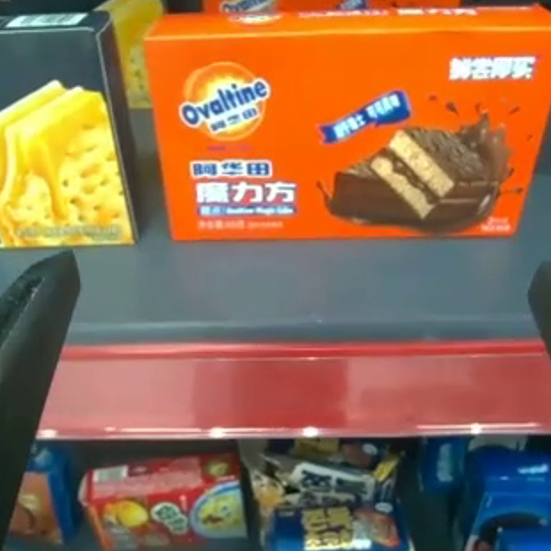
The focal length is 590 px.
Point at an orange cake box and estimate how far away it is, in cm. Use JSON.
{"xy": [351, 119], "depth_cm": 25.9}
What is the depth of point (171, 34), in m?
0.239
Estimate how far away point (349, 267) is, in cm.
28.1
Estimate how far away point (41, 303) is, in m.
0.108
